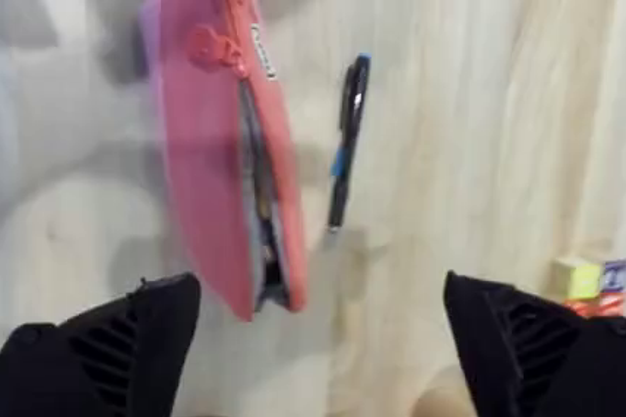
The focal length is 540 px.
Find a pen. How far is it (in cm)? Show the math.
Pixel: (357, 73)
Endpoints: (331, 230), (361, 55)
Span in pixels = sqrt((361 - 331)**2 + (230 - 55)**2) = 178 px
Physical span ~ 13.2 cm
Distance from the camera = focal length * physical span / span in pixels = 540 * 13.2 / 178 = 40.0 cm
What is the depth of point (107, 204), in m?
0.38
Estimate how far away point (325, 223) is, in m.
0.42
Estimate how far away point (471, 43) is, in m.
0.42
